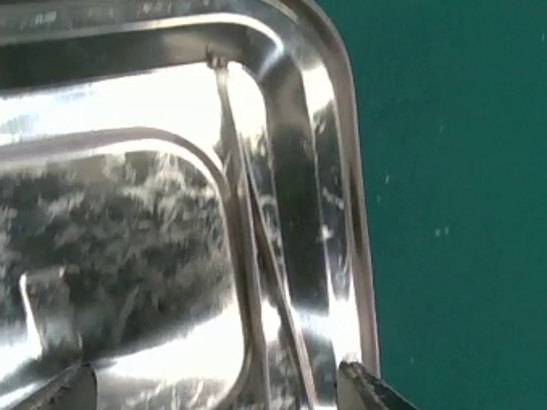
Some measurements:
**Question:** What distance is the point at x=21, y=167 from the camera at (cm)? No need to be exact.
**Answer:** I'd estimate 17 cm.

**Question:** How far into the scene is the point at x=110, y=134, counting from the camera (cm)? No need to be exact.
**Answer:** 17 cm.

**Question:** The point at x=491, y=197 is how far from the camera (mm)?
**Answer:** Roughly 213 mm from the viewpoint.

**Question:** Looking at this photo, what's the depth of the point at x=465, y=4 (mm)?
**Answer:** 201 mm.

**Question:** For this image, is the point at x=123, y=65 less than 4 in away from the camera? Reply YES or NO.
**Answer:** NO.

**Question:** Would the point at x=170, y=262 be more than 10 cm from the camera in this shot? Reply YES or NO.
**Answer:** YES.

